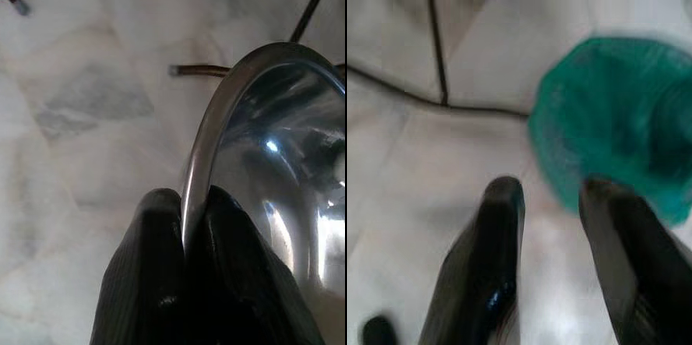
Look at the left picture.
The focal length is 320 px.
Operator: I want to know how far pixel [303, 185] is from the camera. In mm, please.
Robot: 172 millimeters.
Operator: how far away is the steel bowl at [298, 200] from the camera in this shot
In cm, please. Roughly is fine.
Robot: 17 centimeters.
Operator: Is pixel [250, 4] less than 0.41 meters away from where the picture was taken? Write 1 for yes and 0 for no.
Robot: 0
